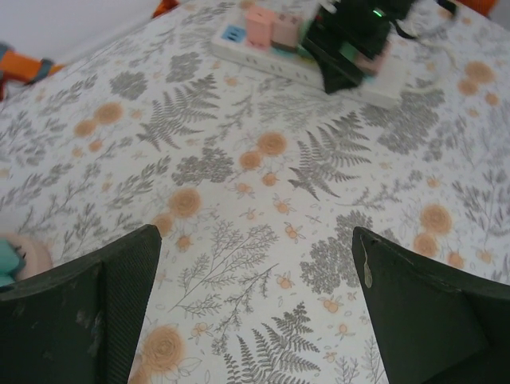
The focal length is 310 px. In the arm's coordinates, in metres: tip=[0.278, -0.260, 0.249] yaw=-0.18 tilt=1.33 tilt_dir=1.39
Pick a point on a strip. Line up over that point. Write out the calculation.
Strip: pixel (263, 63)
Where the gripper would land: (255, 300)
Gap right in the image ≈ 0.013 m
Gap up in the image ≈ 0.355 m
Image right, in the arm's axes = (cos(yaw), sin(yaw)) = (cos(-0.18), sin(-0.18)) = (0.984, -0.179)
Image up, in the arm's axes = (-sin(yaw), cos(yaw)) = (0.179, 0.984)
Move = gap right * image right + gap up * image up = 0.013 * (0.984, -0.179) + 0.355 * (0.179, 0.984) = (0.076, 0.347) m
Goal = tip + move = (0.278, -0.260) + (0.076, 0.347) = (0.354, 0.087) m
Distance to move = sqrt(0.076^2 + 0.347^2) = 0.355 m
Lined up before the move (within 0.02 m)? 0.355 >= 0.02, so no
